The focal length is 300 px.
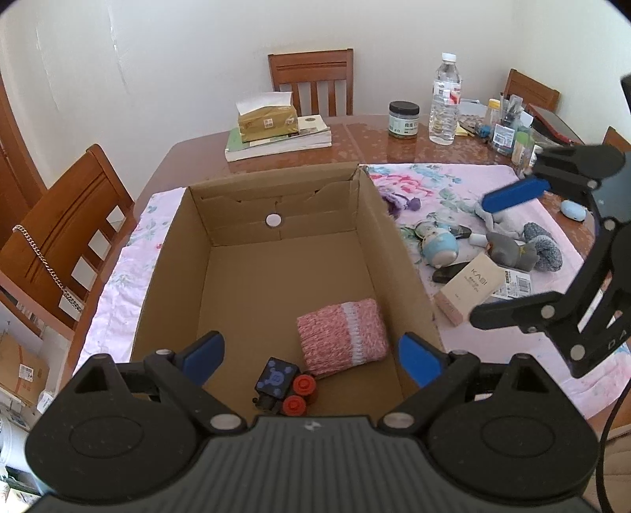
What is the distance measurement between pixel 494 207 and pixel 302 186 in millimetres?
232

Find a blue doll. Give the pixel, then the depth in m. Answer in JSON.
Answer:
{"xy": [440, 245], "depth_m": 0.325}

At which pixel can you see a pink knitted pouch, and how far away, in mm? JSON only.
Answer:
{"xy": [342, 336], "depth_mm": 262}

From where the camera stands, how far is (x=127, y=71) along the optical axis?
3.285 ft

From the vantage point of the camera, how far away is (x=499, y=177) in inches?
19.16

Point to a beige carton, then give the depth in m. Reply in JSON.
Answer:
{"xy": [469, 288], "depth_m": 0.280}

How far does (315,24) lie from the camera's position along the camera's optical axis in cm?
99.6

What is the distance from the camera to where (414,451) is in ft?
0.16

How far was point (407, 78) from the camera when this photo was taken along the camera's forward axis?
3.923 ft

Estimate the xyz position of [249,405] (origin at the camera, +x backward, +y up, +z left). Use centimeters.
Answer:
(-25.2, -13.2, 5.9)

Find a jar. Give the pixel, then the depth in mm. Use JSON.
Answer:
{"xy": [404, 119], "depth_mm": 582}

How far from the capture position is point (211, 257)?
0.39 metres

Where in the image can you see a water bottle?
[446, 103]

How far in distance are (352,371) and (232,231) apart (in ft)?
0.78

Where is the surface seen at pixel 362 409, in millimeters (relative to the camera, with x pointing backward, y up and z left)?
(-246, -132, -47)

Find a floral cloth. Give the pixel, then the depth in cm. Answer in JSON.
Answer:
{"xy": [442, 186], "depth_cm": 47.5}

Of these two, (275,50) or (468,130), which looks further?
(275,50)

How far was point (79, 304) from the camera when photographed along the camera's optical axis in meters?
0.44

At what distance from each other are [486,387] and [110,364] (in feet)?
0.41

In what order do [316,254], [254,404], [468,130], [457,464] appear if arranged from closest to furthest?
[457,464] → [254,404] → [316,254] → [468,130]

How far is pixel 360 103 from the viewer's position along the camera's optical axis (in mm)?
1299

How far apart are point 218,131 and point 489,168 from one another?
1.29 metres

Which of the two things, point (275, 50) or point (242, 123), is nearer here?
point (242, 123)
